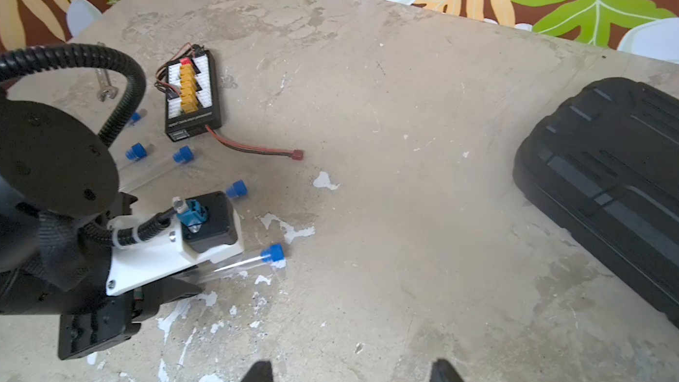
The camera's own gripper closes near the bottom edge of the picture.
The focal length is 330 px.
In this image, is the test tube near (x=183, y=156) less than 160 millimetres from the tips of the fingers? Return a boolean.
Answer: False
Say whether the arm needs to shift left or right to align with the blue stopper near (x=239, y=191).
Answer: left
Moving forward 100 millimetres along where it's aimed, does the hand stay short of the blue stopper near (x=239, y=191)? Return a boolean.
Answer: True
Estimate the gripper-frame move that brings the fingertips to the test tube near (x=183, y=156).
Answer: Left by 206 millimetres / down by 54 millimetres / forward by 313 millimetres
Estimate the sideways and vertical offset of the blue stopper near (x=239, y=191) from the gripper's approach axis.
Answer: Left by 126 millimetres / down by 74 millimetres
